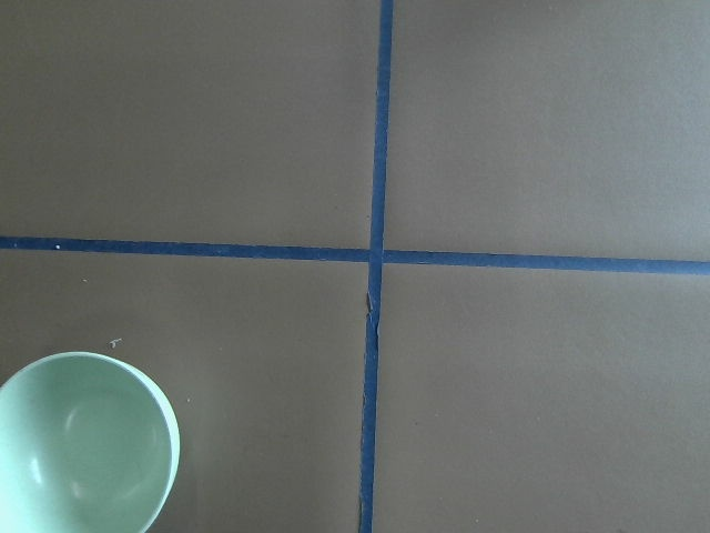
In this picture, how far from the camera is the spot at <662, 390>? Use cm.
38.0 cm
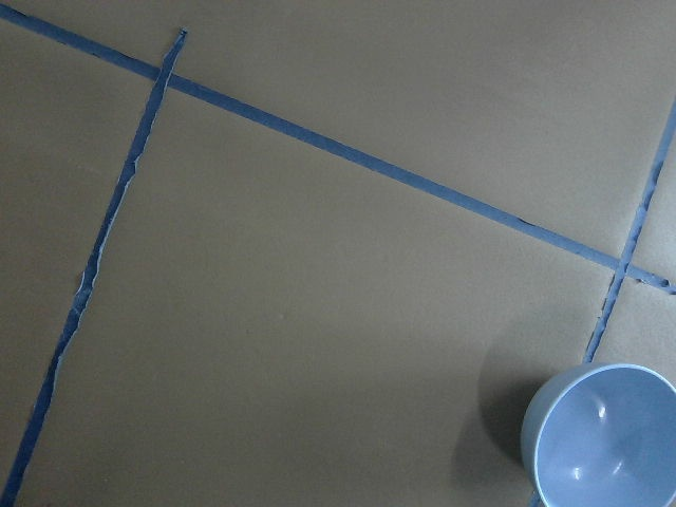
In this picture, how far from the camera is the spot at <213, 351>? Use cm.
36.9 cm
